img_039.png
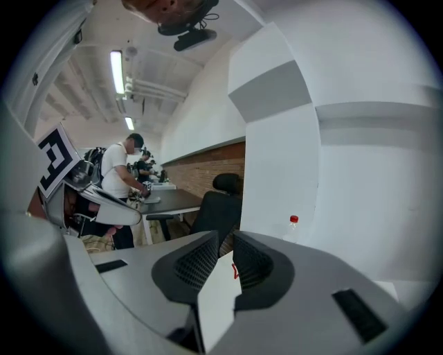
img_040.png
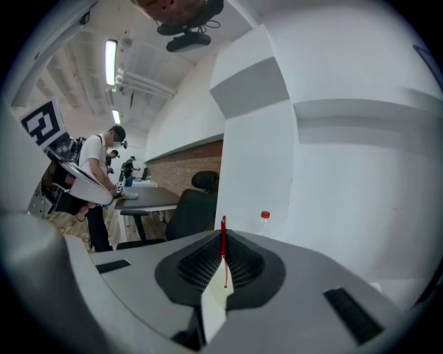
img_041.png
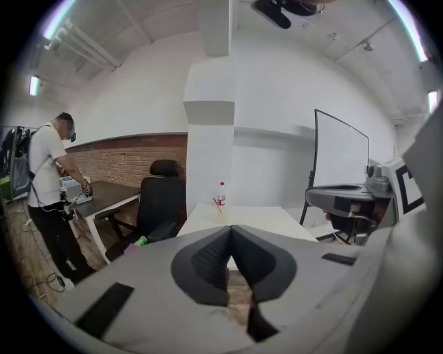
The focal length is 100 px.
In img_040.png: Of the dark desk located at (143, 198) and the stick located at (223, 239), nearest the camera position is the stick.
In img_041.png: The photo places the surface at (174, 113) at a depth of 33.9 inches.
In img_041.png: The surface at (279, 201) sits 43.0 inches from the camera.
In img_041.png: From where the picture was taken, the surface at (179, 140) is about 40.4 inches away.
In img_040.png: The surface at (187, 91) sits 50.2 inches from the camera.
